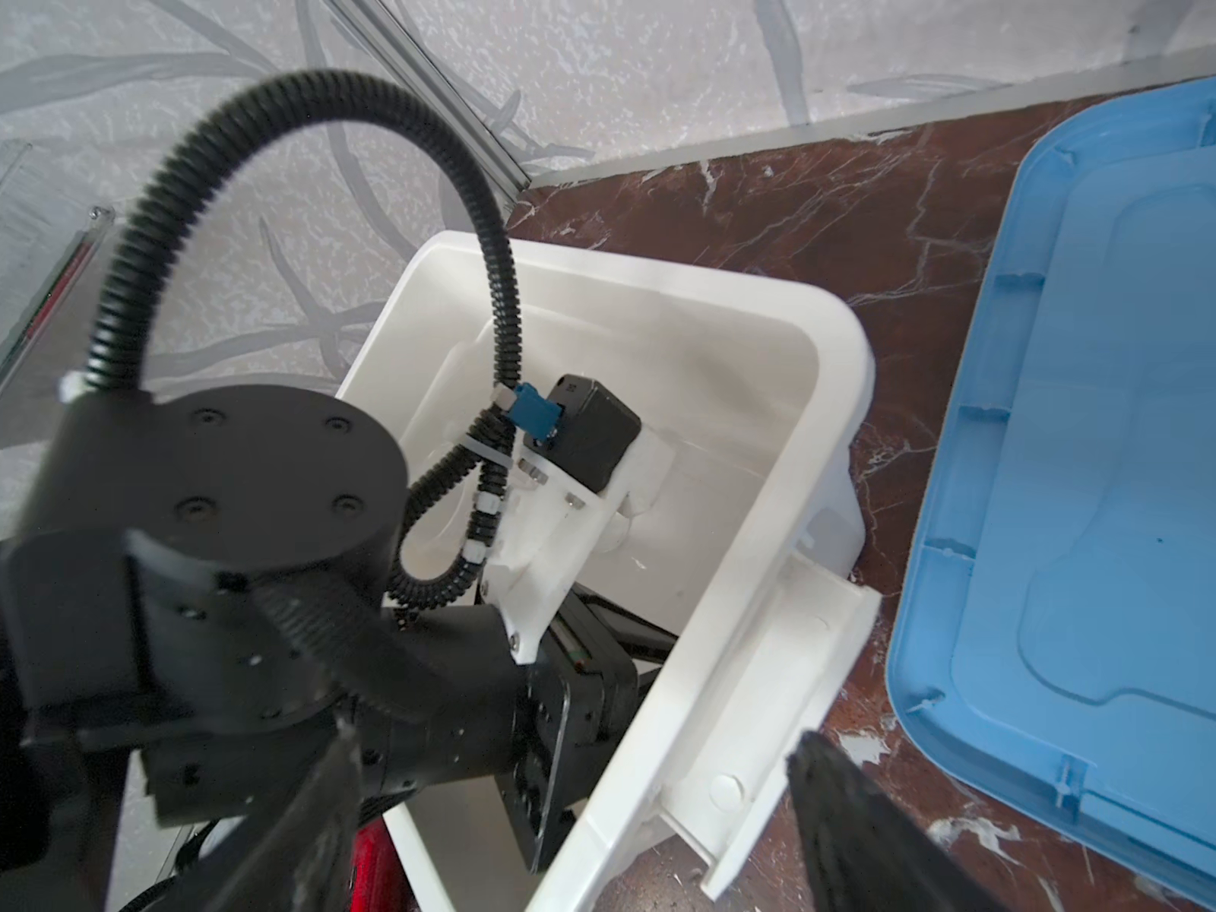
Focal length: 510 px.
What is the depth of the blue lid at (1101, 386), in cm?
23.0
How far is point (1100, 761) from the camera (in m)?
0.204
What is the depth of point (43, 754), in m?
0.109
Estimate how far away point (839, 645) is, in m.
0.149
